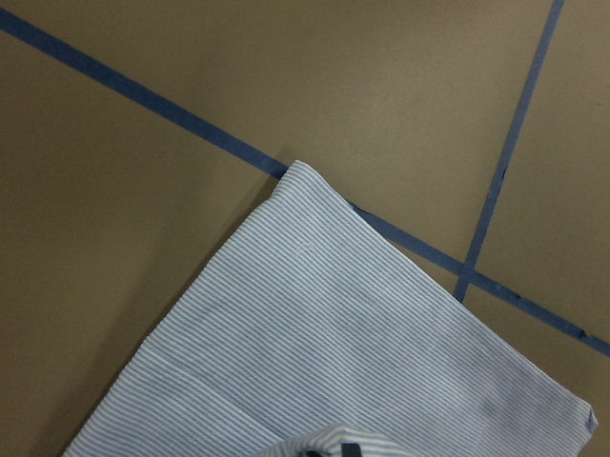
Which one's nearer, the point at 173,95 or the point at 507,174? The point at 173,95 is closer to the camera.
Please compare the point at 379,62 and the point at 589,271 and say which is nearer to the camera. It's the point at 379,62.
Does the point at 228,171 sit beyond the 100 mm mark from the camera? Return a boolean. true
